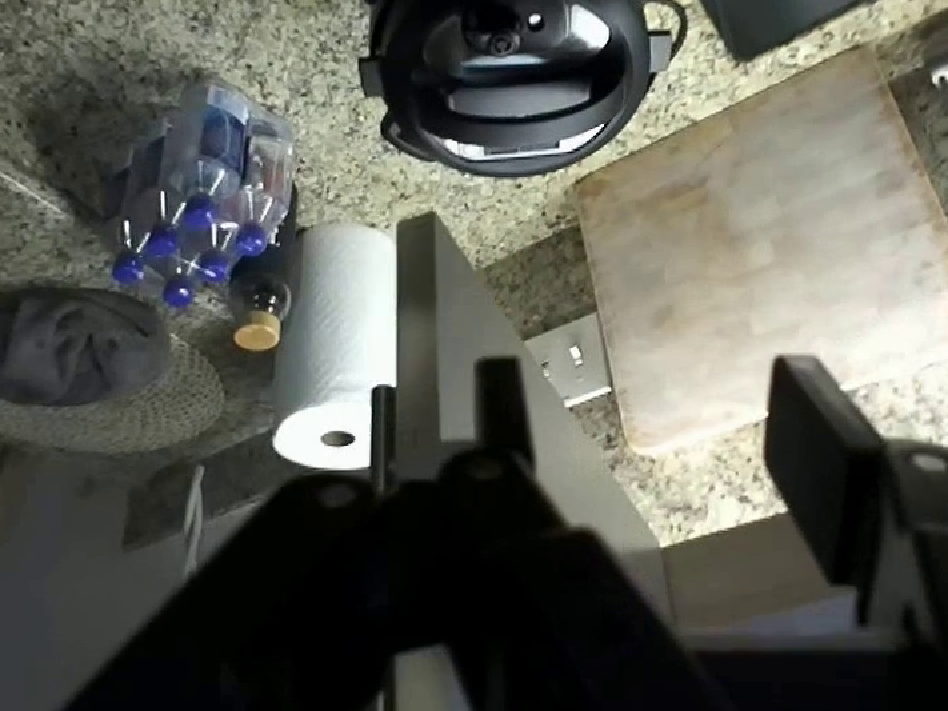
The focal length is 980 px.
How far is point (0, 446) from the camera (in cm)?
171.3
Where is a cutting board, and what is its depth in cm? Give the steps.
Pixel: (772, 248)
Opposite edges: (598, 302), (935, 195)
Apparent span = √((935 - 598)² + (302 - 195)²) = 354 px
Physical span ≈ 37.6 cm
Depth = focal length · physical span / apparent span = 980 · 37.6 / 354 = 104.1 cm
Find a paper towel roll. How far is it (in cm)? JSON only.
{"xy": [340, 328], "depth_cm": 116.0}
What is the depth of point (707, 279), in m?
1.091
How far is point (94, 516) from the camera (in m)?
1.673
